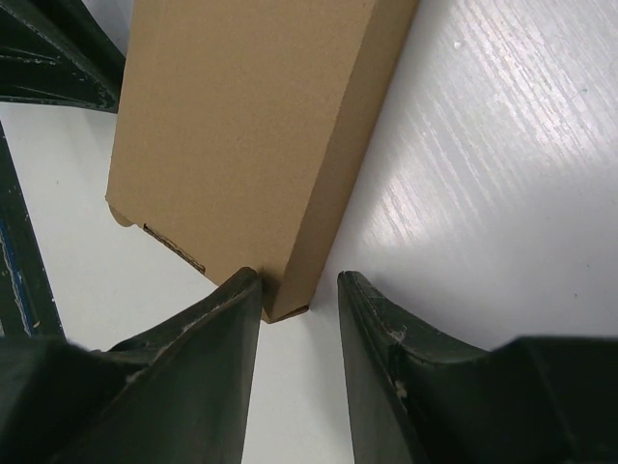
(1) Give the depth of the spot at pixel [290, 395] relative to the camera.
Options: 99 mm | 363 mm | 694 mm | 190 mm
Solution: 190 mm
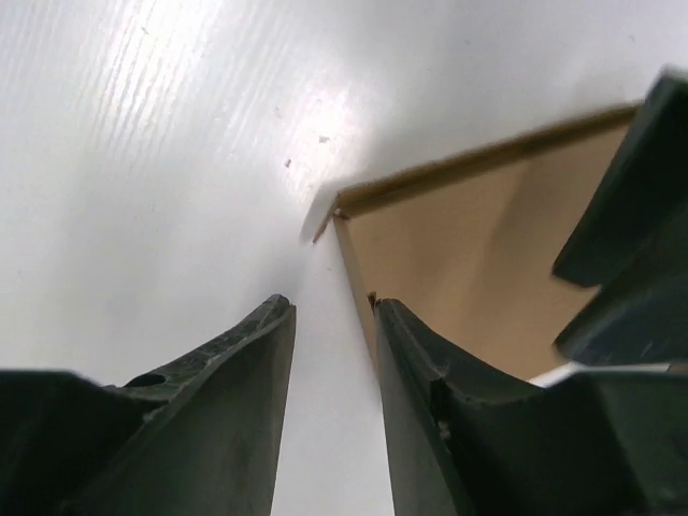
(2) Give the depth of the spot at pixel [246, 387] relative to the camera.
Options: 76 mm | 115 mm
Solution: 76 mm
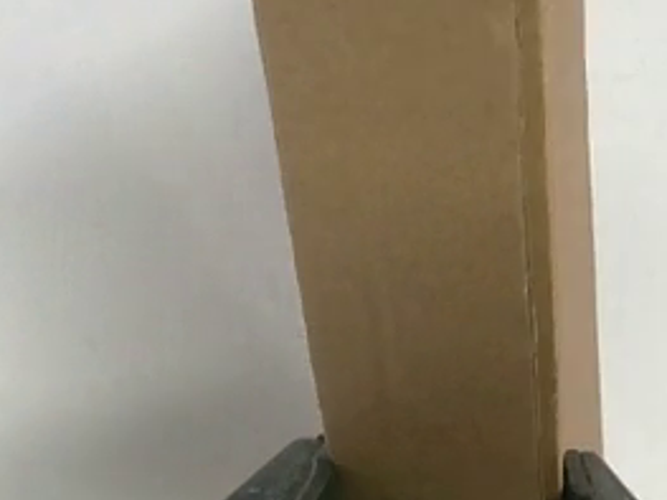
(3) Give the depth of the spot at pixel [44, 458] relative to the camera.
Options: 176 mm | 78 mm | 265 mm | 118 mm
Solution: 265 mm
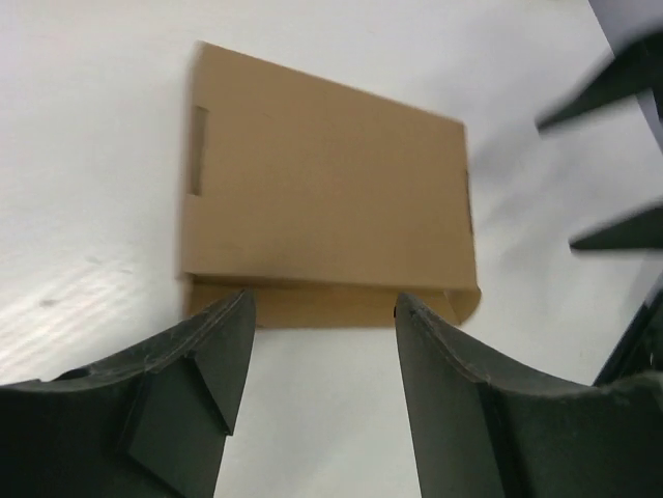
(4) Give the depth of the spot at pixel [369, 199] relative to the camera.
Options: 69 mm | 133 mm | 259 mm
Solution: 259 mm
